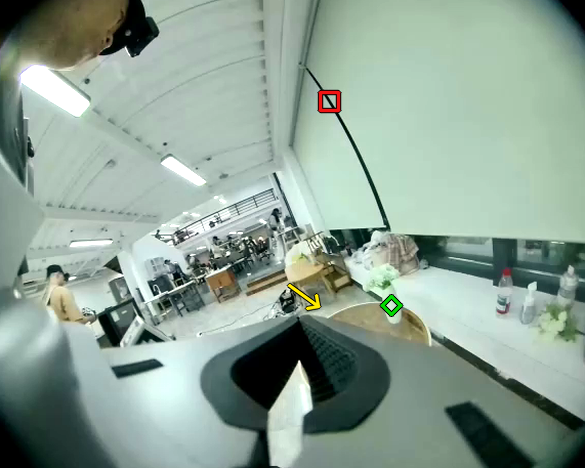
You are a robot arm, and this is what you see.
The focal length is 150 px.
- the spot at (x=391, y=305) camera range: 0.54 meters
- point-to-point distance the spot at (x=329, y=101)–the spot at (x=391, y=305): 1.68 meters
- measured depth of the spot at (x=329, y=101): 1.19 meters
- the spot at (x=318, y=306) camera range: 1.86 meters
